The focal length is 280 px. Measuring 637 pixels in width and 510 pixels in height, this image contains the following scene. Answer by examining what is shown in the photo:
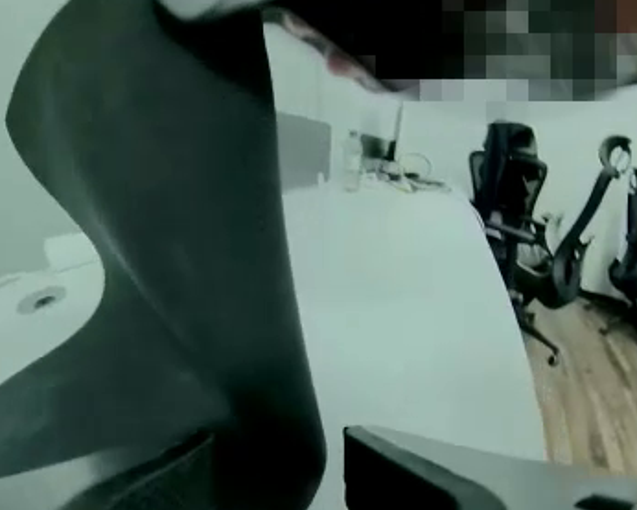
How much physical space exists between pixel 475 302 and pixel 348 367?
0.194 meters

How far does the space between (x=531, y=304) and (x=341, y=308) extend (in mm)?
2007

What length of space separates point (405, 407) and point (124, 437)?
0.543ft

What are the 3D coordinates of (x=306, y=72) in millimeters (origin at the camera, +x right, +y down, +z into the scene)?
(-43, -988, 1403)

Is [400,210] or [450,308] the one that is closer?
[450,308]

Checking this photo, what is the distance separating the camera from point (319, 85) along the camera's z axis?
5.008 ft

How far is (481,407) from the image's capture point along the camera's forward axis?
0.163 meters

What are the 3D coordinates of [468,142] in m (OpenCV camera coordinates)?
(1.199, -0.911, 2.099)

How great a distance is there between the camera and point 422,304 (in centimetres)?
28.8

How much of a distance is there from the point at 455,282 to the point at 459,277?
0.076 ft

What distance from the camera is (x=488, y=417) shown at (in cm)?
15.5

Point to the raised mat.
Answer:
[177, 179]

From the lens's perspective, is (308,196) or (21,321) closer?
(21,321)

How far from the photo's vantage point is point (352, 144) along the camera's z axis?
3.327 feet

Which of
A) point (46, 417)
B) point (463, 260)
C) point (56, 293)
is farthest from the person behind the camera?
point (463, 260)

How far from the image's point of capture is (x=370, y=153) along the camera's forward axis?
5.753ft

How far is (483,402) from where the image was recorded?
167mm

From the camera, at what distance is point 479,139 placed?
204.1 cm
